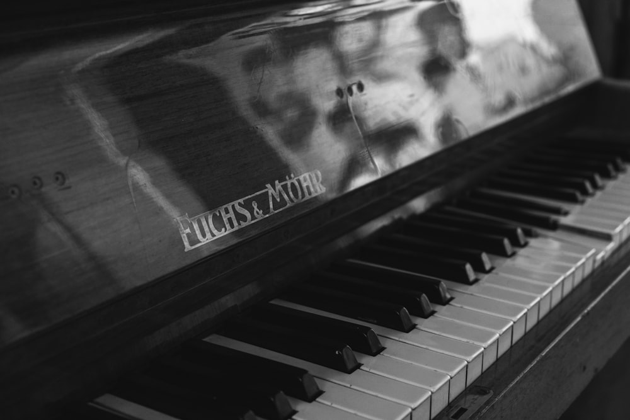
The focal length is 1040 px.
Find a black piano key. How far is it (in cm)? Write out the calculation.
Position in the image: (254, 368)
Edge pixels: (184, 346), (320, 390)
Size in pixels = √((320 - 184)² + (390 - 346)²) = 143 px
Actual size ≈ 7.8 cm
Depth = focal length × actual size / size in pixels = 1040 × 7.8 / 143 = 56.7 cm
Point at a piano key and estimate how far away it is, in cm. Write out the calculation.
Position in the image: (416, 340)
Edge pixels: (271, 301), (481, 359)
Size in pixels = √((481 - 271)² + (359 - 301)²) = 218 px
Actual size ≈ 12.7 cm
Depth = focal length × actual size / size in pixels = 1040 × 12.7 / 218 = 60.6 cm
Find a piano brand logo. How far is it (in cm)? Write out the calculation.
Position in the image: (248, 209)
Edge pixels: (181, 237), (321, 179)
Size in pixels = √((321 - 181)² + (237 - 179)²) = 152 px
Actual size ≈ 9.3 cm
Depth = focal length × actual size / size in pixels = 1040 × 9.3 / 152 = 63.6 cm
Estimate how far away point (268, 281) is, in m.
0.664
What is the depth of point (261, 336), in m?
0.608
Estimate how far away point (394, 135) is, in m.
0.760
